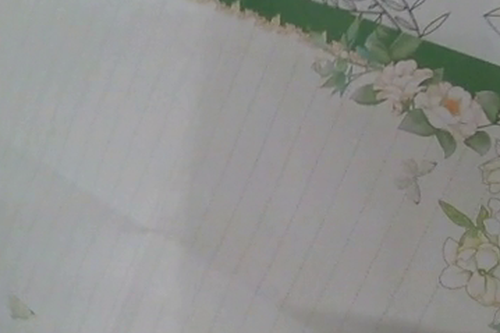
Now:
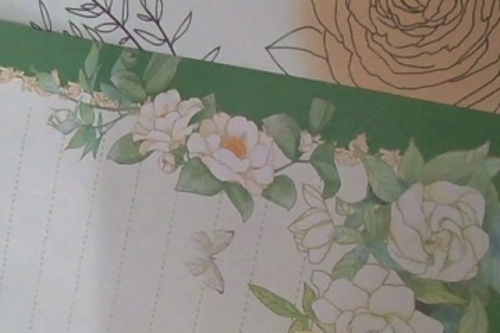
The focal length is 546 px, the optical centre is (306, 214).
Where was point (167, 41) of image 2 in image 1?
[408, 8]
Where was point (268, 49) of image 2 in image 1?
[485, 16]
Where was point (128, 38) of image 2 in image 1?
[376, 5]
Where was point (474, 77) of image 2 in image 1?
out of view
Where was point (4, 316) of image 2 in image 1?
[239, 202]
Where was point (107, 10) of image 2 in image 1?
out of view
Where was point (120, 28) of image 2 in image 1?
out of view
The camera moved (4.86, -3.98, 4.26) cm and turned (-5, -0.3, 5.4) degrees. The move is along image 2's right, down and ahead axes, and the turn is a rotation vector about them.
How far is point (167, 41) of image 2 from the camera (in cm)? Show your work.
Match in image 1: (408, 8)
Lens distortion: small
Corrected for the turn = (408, 8) rotated by (5, 0.3, -5.4) degrees = (392, -58)
Shift in x = 392 - 167 = 225 px
Pixels from centre = 392 - 306 = 86 px
Depth = (focal length * move right - pixels from centre * move ahead) / shift = (546 * 4.86 - 86 * 4.26) / 225 = (2653.56 - 366.36) / 225 = 2287.2 / 225 = 10.2 cm
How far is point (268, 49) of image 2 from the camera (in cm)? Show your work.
Match in image 1: (485, 16)
Lens distortion: small
Corrected for the turn = (485, 16) rotated by (5, 0.3, -5.4) degrees = (473, -57)
Shift in x = 473 - 268 = 205 px
Pixels from centre = 473 - 306 = 167 px
Depth = (focal length * move right - pixels from centre * move ahead) / shift = (546 * 4.86 - 167 * 4.26) / 205 = (2653.56 - 711.42) / 205 = 1942.14 / 205 = 9.5 cm
